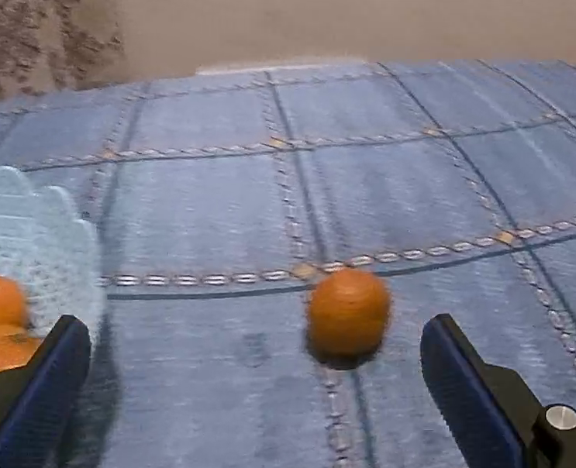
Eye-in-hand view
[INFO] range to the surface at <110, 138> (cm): 36.0
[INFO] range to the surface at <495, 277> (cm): 25.1
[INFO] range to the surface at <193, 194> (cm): 30.4
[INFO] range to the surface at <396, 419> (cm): 19.2
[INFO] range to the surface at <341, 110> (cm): 40.3
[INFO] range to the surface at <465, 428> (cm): 8.7
